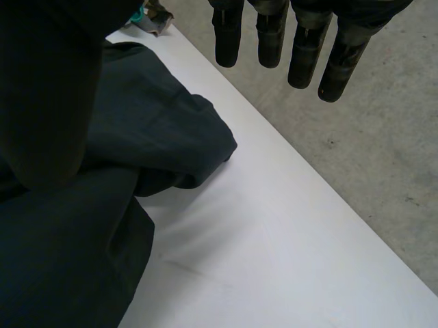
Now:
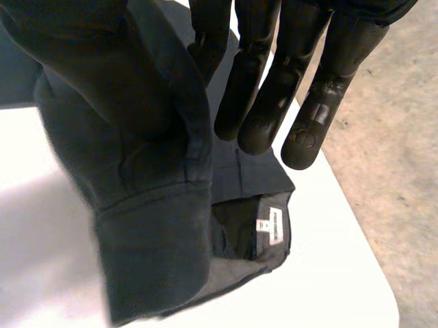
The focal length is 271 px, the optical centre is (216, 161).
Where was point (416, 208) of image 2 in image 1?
[427, 204]
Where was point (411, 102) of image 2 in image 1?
[383, 108]
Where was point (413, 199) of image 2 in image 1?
[421, 196]
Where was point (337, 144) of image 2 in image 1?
[330, 164]
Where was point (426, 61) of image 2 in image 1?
[382, 71]
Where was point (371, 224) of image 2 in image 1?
[390, 232]
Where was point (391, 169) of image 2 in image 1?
[389, 173]
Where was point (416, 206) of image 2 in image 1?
[426, 202]
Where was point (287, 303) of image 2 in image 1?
out of view
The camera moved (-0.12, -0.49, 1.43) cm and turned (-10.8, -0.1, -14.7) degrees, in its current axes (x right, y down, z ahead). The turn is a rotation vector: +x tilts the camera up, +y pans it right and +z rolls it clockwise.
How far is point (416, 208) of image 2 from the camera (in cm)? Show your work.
In image 1: (427, 204)
Lens distortion: small
With the camera's turn undone = (427, 204) rotated by (10.8, 0.1, 14.7) degrees = (411, 204)
Shift in x = 411 - 416 = -5 px, too small to triangulate
Depth ≈ 56.7 cm
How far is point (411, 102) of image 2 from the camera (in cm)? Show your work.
In image 1: (383, 108)
Lens distortion: small
With the camera's turn undone = (383, 108) rotated by (10.8, 0.1, 14.7) degrees = (405, 100)
Shift in x = 405 - 411 = -6 px, too small to triangulate
Depth ≈ 53.9 cm
